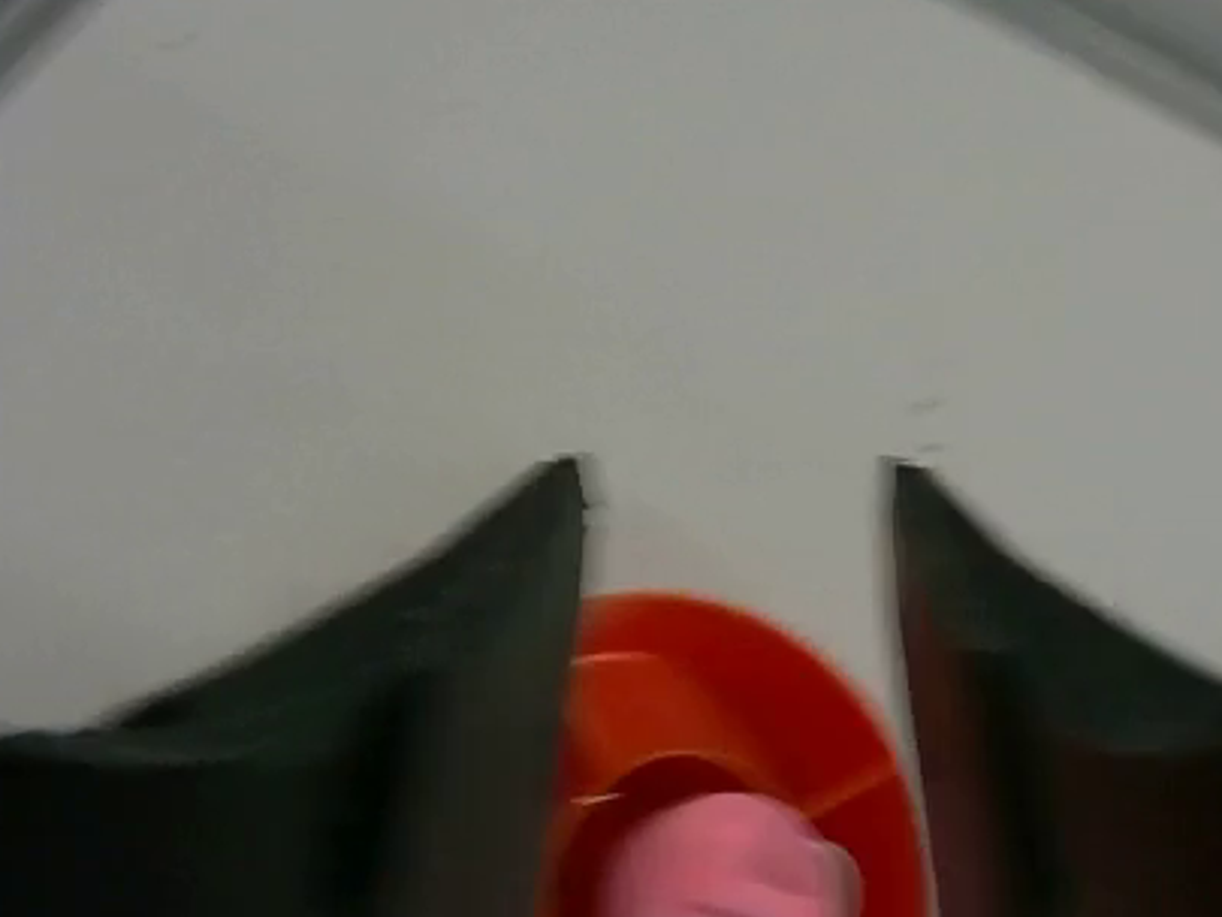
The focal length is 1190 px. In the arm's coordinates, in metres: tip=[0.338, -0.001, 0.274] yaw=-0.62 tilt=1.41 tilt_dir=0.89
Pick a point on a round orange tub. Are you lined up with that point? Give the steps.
Round orange tub: pixel (837, 719)
Where the gripper would land if lowered straight down: (477, 808)
Offset right in the picture: about 0.087 m
Offset up in the picture: about 0.016 m
Picture right, in the arm's axes = (cos(yaw), sin(yaw)) = (cos(-0.62), sin(-0.62)) = (0.814, -0.581)
Picture up, in the arm's axes = (-sin(yaw), cos(yaw)) = (0.581, 0.814)
Move = offset right * picture right + offset up * picture up = 0.087 * (0.814, -0.581) + 0.016 * (0.581, 0.814) = (0.080, -0.038) m
Target = tip + move = (0.338, -0.001) + (0.080, -0.038) = (0.418, -0.039) m
Distance to move = sqrt(0.080^2 + (-0.038)^2) = 0.089 m
Lined up (within 0.02 m)? 0.089 >= 0.02, so no
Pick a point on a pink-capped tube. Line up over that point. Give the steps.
Pink-capped tube: pixel (716, 900)
Where the gripper would land if lowered straight down: (477, 808)
Offset right in the picture: about 0.032 m
Offset up in the picture: about -0.038 m
Picture right, in the arm's axes = (cos(yaw), sin(yaw)) = (cos(-0.62), sin(-0.62)) = (0.814, -0.581)
Picture up, in the arm's axes = (-sin(yaw), cos(yaw)) = (0.581, 0.814)
Move = offset right * picture right + offset up * picture up = 0.032 * (0.814, -0.581) + (-0.038) * (0.581, 0.814) = (0.004, -0.050) m
Target = tip + move = (0.338, -0.001) + (0.004, -0.050) = (0.342, -0.051) m
Distance to move = sqrt(0.004^2 + (-0.050)^2) = 0.050 m
Already lined up (within 0.02 m)? 0.050 >= 0.02, so no
